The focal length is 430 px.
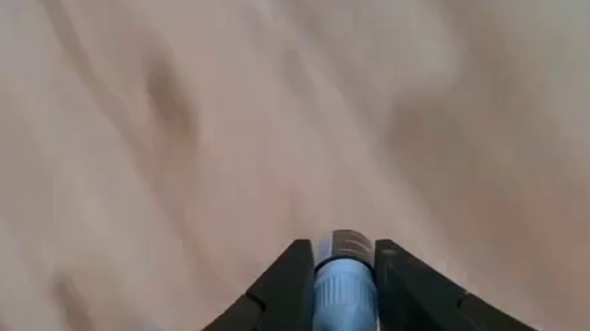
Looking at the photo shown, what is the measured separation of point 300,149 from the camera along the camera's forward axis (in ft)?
0.562

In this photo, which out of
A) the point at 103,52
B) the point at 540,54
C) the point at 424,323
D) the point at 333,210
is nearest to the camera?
the point at 424,323

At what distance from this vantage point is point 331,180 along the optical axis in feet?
0.551

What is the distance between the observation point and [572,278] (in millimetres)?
144

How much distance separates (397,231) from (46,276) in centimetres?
17.6

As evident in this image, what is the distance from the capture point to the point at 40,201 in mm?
213

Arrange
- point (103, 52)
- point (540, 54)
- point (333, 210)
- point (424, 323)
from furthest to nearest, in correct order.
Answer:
point (103, 52)
point (333, 210)
point (540, 54)
point (424, 323)

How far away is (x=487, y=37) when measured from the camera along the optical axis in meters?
0.148

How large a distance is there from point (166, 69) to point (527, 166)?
148mm

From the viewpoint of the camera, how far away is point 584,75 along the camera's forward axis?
140 millimetres

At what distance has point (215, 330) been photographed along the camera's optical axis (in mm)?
62

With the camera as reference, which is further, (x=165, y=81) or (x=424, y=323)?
(x=165, y=81)

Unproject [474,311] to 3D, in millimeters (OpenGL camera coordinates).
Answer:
(28, -23, -66)

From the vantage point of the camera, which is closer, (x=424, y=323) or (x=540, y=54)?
(x=424, y=323)

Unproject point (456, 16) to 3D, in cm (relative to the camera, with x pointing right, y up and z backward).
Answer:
(5.7, 5.3, -15.1)

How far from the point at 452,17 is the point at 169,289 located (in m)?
0.163

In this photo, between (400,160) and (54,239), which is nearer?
(400,160)

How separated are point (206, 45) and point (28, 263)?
0.480ft

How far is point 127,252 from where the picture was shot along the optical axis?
0.199m

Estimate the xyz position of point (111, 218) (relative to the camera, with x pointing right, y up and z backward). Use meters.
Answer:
(-0.086, -0.025, -0.201)

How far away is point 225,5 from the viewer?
0.178 meters

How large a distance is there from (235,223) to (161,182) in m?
0.040
